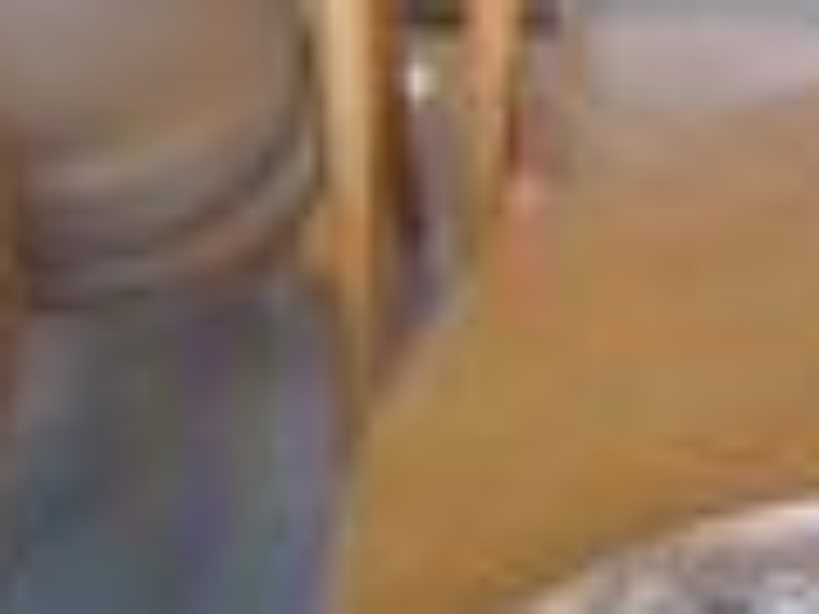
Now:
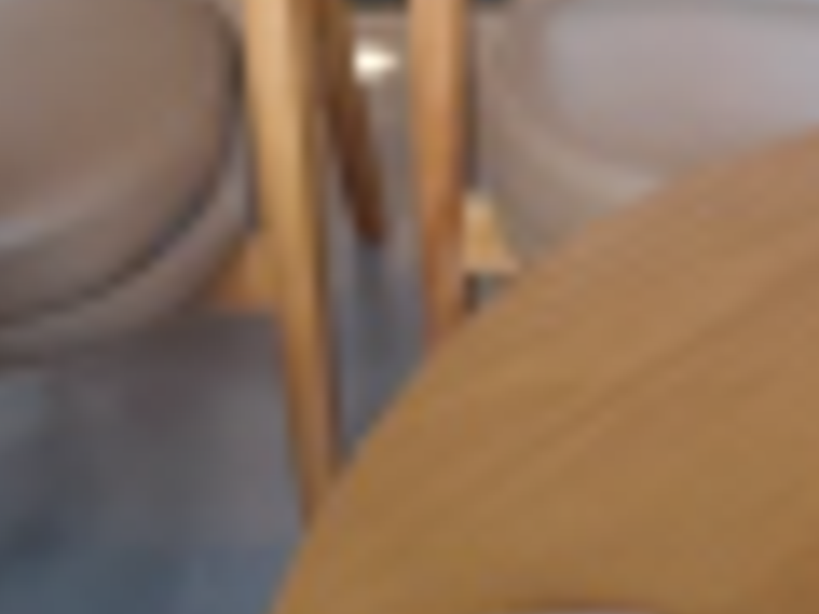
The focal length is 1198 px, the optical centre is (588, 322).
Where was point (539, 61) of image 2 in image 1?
[585, 53]
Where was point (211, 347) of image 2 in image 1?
[253, 337]
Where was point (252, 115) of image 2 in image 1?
[322, 92]
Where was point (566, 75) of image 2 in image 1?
[610, 65]
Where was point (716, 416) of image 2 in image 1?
[750, 270]
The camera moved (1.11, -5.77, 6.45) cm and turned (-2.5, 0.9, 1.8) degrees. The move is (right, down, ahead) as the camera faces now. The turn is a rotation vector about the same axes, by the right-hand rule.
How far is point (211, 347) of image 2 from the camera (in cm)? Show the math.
Same point in image 1: (253, 337)
Lens distortion: too large to triangulate
Estimated depth ≈ 127.2 cm
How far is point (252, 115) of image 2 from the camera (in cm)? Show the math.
Same point in image 1: (322, 92)
Lens distortion: too large to triangulate
Estimated depth ≈ 75.0 cm
